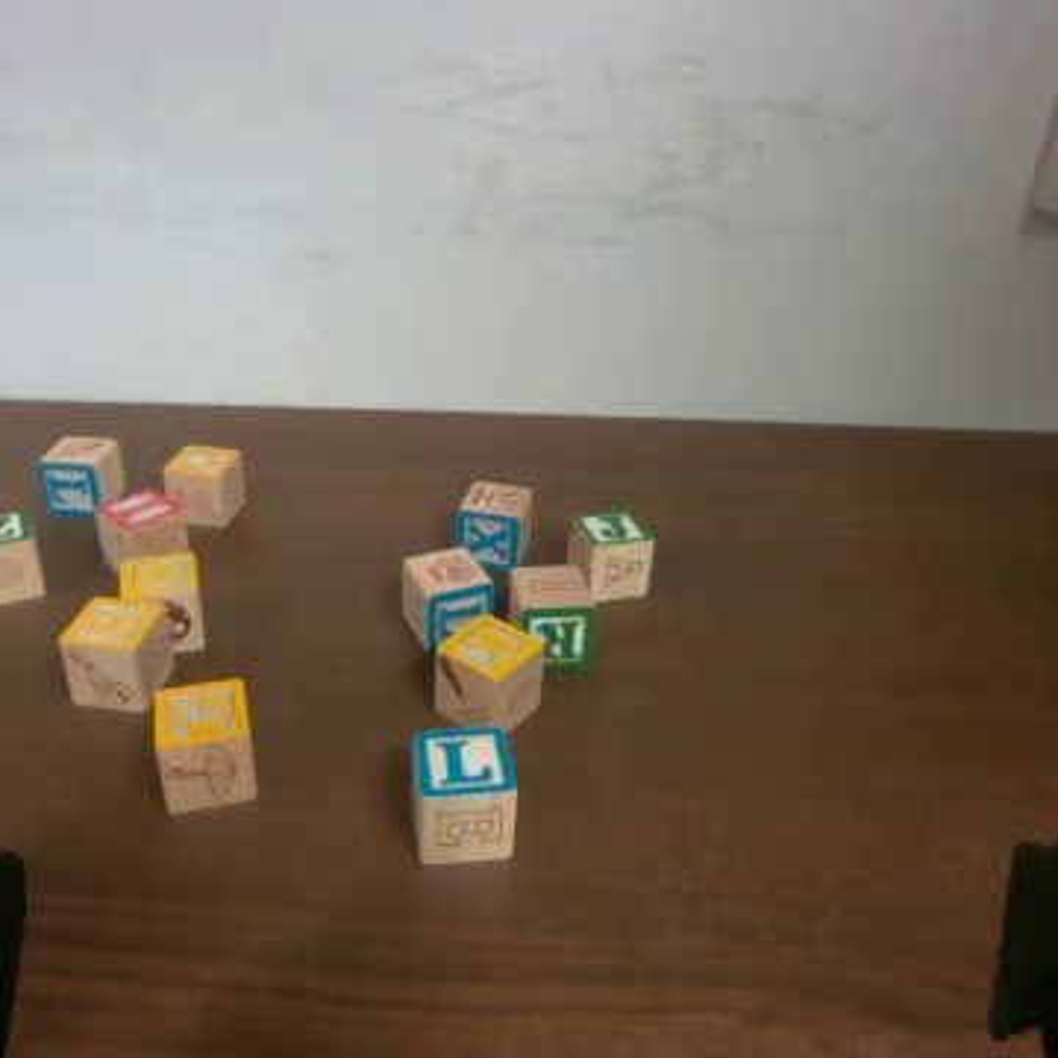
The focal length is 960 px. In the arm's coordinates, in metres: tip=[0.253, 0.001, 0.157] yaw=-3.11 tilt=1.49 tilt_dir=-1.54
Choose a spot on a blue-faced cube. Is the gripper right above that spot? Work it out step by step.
Blue-faced cube: pixel (492, 512)
Spot straight below the gripper: below the picture
Offset right in the picture ≈ 0.015 m
Offset up in the picture ≈ 0.342 m
Picture right, in the arm's axes = (cos(yaw), sin(yaw)) = (cos(-3.11), sin(-3.11)) = (-1.000, -0.032)
Picture up, in the arm's axes = (-sin(yaw), cos(yaw)) = (0.032, -1.000)
Move = offset right * picture right + offset up * picture up = 0.015 * (-1.000, -0.032) + 0.342 * (0.032, -1.000) = (-0.004, -0.342) m
New position = tip + move = (0.253, 0.001) + (-0.004, -0.342) = (0.249, -0.341) m
Length of the move = sqrt((-0.004)^2 + (-0.342)^2) = 0.342 m
Lined up (within 0.02 m)? 0.342 >= 0.02, so no
